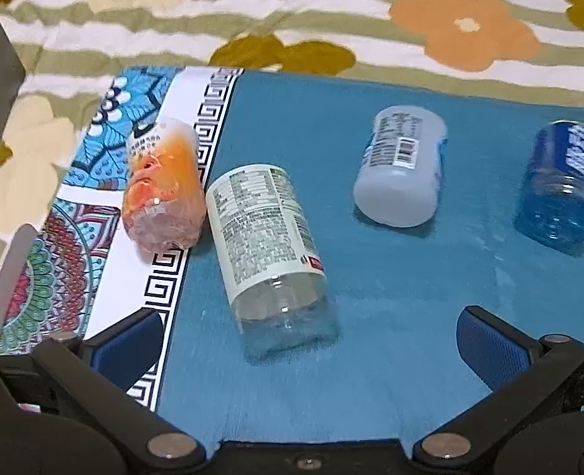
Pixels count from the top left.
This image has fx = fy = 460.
1. need distance the orange cup seen at (x=164, y=189) to the teal cloth seen at (x=381, y=335)
Measure in m.
Approximately 0.171 metres.
2. Compute the depth of the white label seen at (x=269, y=254) in camera coordinates. Measure in m.
Approximately 0.263 metres.
3. how far away is the teal cloth seen at (x=381, y=335) from the camera in this shot
Measure in m.
Approximately 0.300 metres.
4. Find the distance between the blue cup seen at (x=562, y=179) and the camera. Measure in m.
Approximately 0.289 metres.
